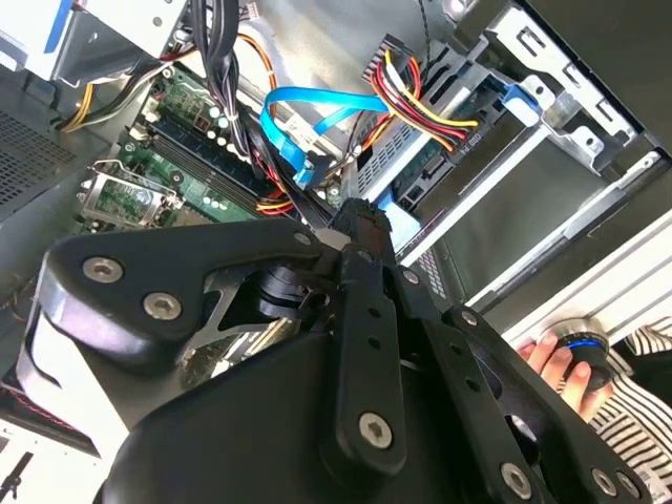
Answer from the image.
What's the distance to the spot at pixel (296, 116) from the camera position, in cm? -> 28.4
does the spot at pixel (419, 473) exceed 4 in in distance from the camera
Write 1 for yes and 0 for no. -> 0
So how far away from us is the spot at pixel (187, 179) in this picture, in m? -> 0.357
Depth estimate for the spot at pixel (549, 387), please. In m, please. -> 0.101
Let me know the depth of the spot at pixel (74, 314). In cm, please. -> 6.5
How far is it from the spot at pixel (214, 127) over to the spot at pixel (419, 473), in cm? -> 31.2
